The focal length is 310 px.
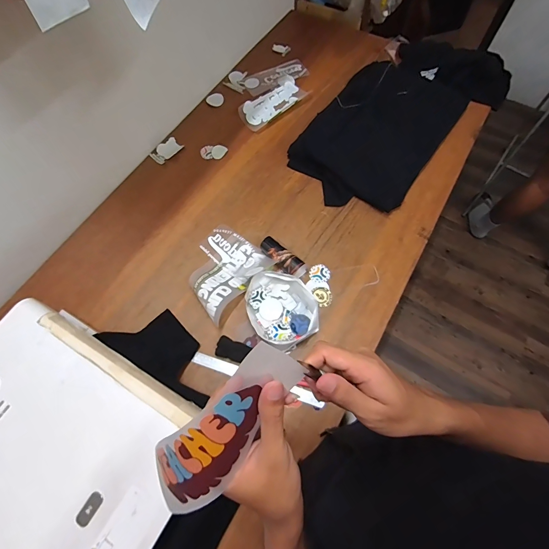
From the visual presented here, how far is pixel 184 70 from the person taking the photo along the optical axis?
3.503 feet

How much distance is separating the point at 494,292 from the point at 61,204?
1.95m

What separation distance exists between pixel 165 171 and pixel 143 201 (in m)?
0.14

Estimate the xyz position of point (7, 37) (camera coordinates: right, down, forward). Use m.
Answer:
(-0.620, -0.551, 0.726)

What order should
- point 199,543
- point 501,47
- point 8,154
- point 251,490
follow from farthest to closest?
point 501,47 → point 8,154 → point 199,543 → point 251,490

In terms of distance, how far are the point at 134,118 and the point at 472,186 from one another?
6.115ft

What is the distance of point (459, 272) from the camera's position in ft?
5.53

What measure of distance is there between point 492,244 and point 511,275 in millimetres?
191

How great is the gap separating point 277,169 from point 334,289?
0.44 metres

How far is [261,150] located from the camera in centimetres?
103.2

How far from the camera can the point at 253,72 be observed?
1.20 m

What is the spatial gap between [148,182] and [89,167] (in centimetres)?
17.6

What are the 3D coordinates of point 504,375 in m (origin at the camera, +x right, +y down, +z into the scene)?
(1.116, 0.489, 1.514)

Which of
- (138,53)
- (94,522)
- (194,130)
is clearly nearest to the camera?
(94,522)

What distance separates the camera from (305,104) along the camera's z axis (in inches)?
43.25

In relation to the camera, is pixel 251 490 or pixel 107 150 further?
pixel 107 150

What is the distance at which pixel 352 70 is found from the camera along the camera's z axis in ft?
3.74

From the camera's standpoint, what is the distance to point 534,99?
2.11 metres

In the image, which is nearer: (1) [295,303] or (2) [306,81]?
(1) [295,303]

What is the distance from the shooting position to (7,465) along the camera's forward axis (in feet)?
1.79

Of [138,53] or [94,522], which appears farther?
[138,53]

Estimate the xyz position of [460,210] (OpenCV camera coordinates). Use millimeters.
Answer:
(1087, -373, 1827)

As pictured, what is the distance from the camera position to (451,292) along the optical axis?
1.66 metres
